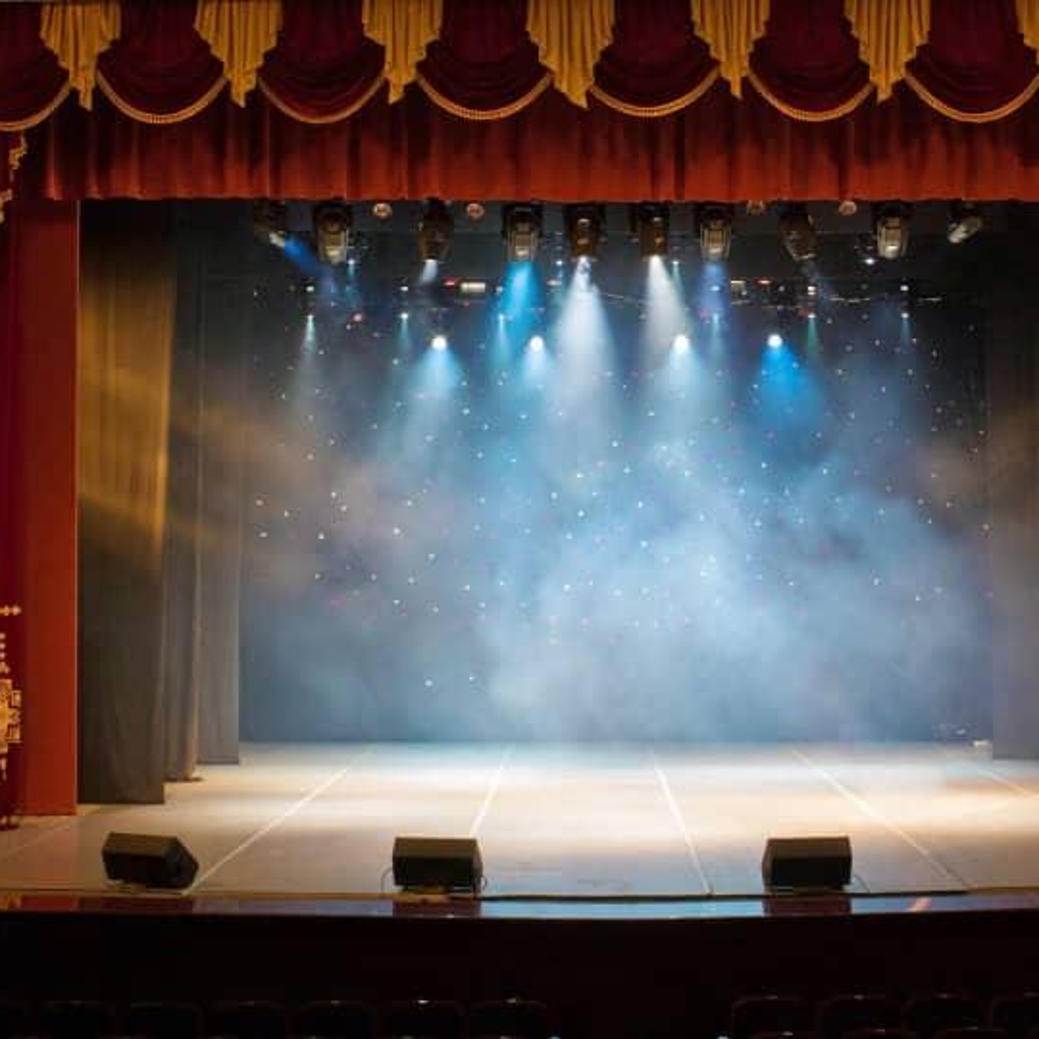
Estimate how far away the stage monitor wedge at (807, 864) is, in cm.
716.4
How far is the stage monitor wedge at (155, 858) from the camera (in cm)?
737.1
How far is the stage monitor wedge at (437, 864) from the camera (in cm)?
720.7
